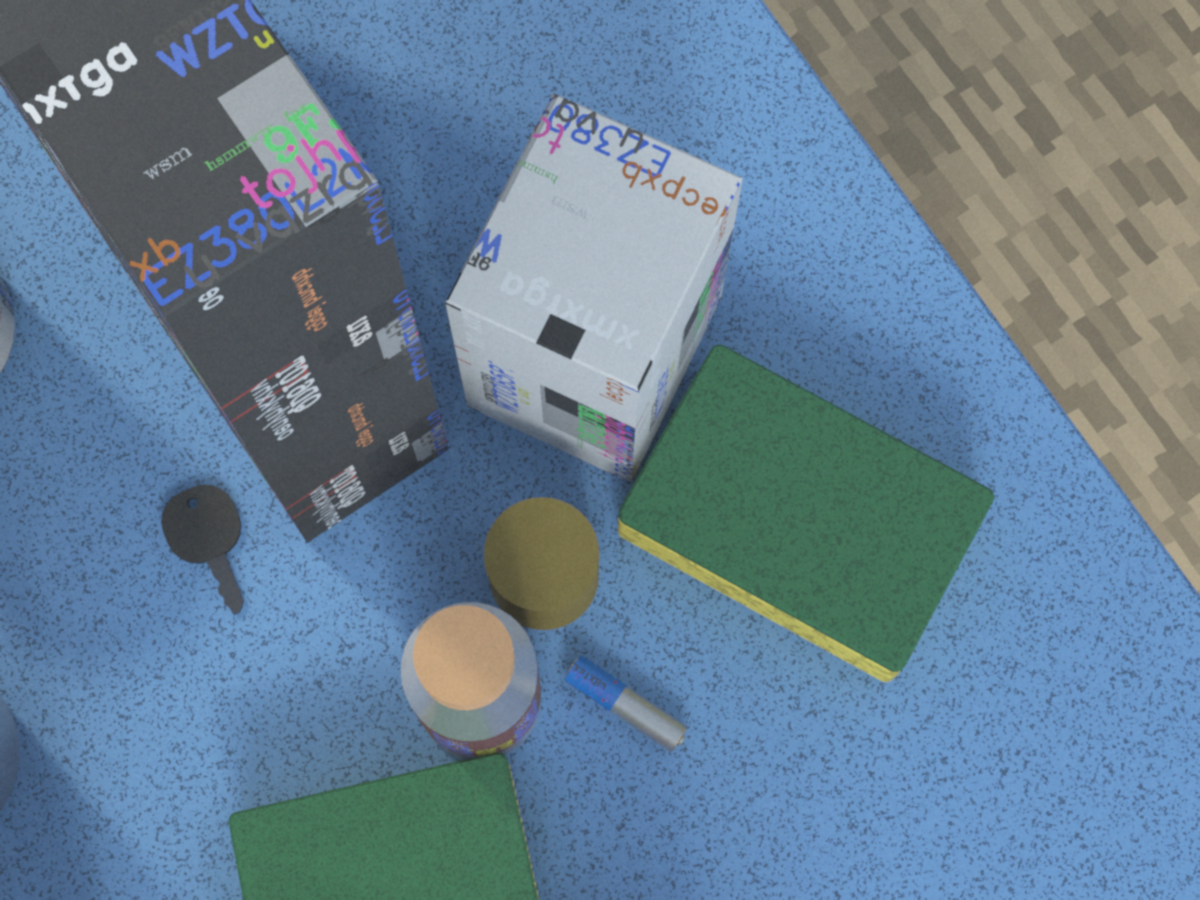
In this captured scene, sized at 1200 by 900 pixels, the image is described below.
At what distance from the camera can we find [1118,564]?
805 millimetres

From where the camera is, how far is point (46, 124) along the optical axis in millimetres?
547

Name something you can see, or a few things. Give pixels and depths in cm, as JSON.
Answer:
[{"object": "cylinder", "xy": [542, 563], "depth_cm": 76.3}, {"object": "bottle", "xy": [472, 679], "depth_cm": 69.1}]

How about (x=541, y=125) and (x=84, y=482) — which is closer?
(x=541, y=125)

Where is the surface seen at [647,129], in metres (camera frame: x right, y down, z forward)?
(0.017, -0.116, 0.841)

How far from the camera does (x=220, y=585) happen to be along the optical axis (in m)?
0.800

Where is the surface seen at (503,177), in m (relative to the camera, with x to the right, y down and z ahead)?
(-0.035, -0.098, 0.837)

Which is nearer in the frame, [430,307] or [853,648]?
[853,648]

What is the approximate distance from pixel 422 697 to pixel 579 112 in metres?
0.185

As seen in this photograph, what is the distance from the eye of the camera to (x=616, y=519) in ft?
2.652

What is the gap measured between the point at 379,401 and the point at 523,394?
6.8cm

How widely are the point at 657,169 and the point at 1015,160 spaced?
3.519ft

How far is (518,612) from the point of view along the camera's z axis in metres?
0.773

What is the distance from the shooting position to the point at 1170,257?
1710 mm

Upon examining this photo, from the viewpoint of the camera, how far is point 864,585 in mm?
771

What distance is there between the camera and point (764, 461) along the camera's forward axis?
780 mm

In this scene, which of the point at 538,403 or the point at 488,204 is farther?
the point at 488,204

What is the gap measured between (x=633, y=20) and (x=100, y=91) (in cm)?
33.7
